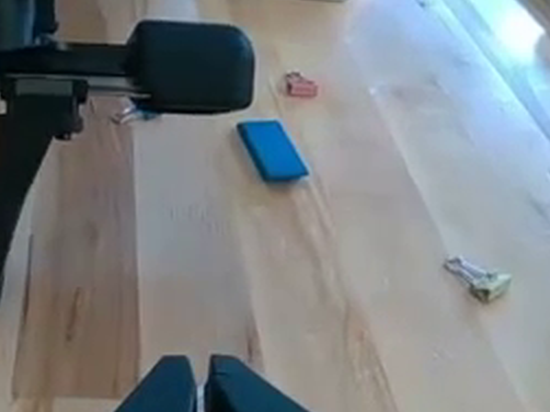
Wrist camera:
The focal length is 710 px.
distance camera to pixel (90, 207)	30.2 cm
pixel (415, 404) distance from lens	25.7 cm
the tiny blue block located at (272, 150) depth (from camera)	35.2 cm
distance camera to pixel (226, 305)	27.4 cm
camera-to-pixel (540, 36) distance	52.5 cm
